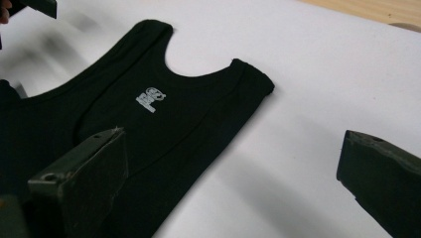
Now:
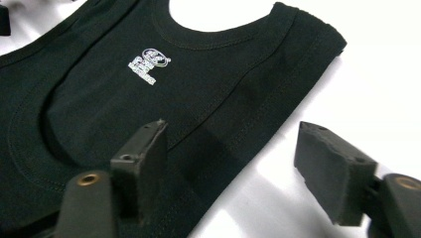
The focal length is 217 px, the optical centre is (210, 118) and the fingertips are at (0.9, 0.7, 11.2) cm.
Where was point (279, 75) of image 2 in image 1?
[234, 106]
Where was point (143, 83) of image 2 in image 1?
[146, 112]
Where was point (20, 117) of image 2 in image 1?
[59, 137]
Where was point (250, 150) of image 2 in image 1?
[210, 158]
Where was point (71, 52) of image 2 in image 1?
[95, 89]
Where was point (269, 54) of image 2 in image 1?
[228, 92]
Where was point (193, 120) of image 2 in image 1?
[179, 135]
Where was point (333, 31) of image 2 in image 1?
[266, 78]
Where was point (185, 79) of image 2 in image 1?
[175, 109]
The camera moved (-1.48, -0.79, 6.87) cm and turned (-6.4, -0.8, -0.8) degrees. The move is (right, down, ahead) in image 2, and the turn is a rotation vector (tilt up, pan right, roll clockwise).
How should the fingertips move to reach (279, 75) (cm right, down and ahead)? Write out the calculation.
Same point in image 1: (234, 106)
Lens distortion: small
Without the rotation = (234, 106) rotated by (6.4, 0.8, 0.8) degrees = (238, 82)
Disparity in x = 238 - 279 = -41 px
Pixels from centre = 238 - 210 = 28 px
Depth = (focal length × move right - pixels from centre × move ahead) / disparity = (217 × (-1.48) - 28 × 6.87) / (-41) = (-321.16 - 192.36) / (-41) = -513.52 / (-41) = 12.5 cm
Right of the camera = (x - centre x) × depth / focal length = (279 - 210) × 12.5 / 217 = 4.0 cm
Down from the camera = (y - centre y) × depth / focal length = (75 - 118) × 12.5 / 217 = -2.5 cm
Offset = (right, down, depth) - fingertips = (4.0, -2.5, 12.5) - (0.9, 0.7, 11.2) = (3.1, -3.2, 1.3) cm
Between the fingers? no
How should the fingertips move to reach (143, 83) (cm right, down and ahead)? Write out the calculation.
Same point in image 1: (146, 112)
Lens distortion: small
Without the rotation = (146, 112) rotated by (6.4, 0.8, 0.8) degrees = (149, 87)
Disparity in x = 149 - 143 = 6 px, too small to triangulate
Estimated depth ≈ 14.5 cm
Right of the camera = (x - centre x) × depth / focal length = (143 - 210) × 14.5 / 217 = -4.5 cm
Down from the camera = (y - centre y) × depth / focal length = (83 - 118) × 14.5 / 217 = -2.3 cm
Offset = (right, down, depth) - fingertips = (-4.5, -2.3, 14.5) - (0.9, 0.7, 11.2) = (-5.4, -3.0, 3.3) cm
Between the fingers? no
